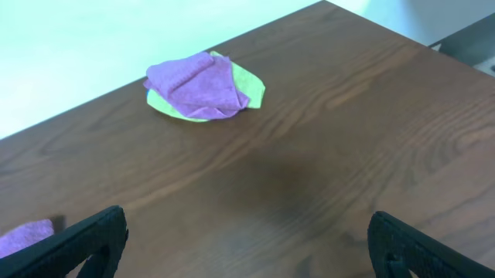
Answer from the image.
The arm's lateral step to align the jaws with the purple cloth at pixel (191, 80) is ten centimetres to the left.
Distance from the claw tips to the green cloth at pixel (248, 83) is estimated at forty-two centimetres.
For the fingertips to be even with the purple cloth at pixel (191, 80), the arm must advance thirty-nine centimetres.
